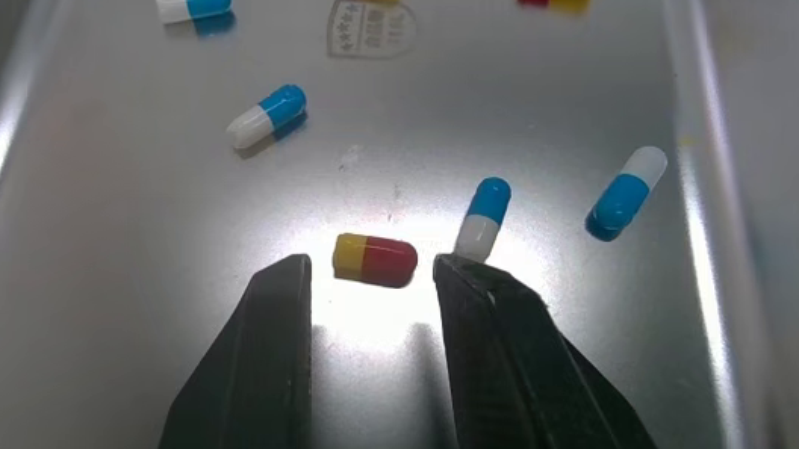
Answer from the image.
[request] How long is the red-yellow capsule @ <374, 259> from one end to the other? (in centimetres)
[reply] 1.6 centimetres
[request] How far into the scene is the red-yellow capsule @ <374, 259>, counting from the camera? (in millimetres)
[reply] 117 millimetres
